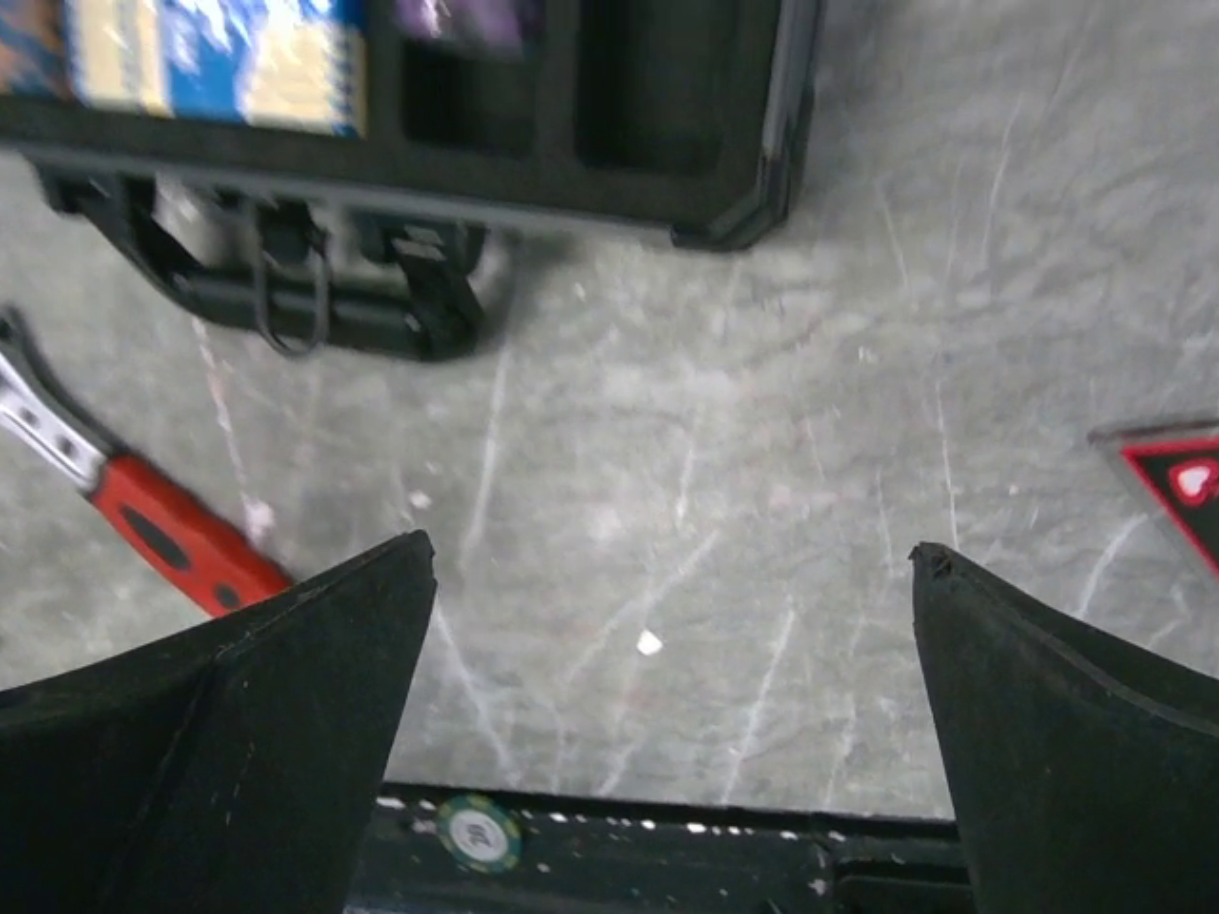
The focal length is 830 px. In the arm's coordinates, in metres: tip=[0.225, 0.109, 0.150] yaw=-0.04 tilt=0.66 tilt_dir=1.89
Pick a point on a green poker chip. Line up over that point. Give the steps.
Green poker chip: at (477, 827)
Spot straight below the gripper: (792, 404)
Error right in the picture ≈ -0.134 m
Error up in the picture ≈ -0.198 m
Picture right, in the arm's axes = (cos(yaw), sin(yaw)) = (cos(-0.04), sin(-0.04)) = (0.999, -0.040)
Picture up, in the arm's axes = (-sin(yaw), cos(yaw)) = (0.040, 0.999)
Move = error right × picture right + error up × picture up = -0.134 × (0.999, -0.040) + (-0.198) × (0.040, 0.999) = (-0.142, -0.192) m
Target = tip + move = (0.225, 0.109) + (-0.142, -0.192) = (0.083, -0.083) m
Distance to move = √((-0.142)² + (-0.192)²) = 0.239 m
Already lined up (within 0.02 m)? 0.239 ≥ 0.02, so no
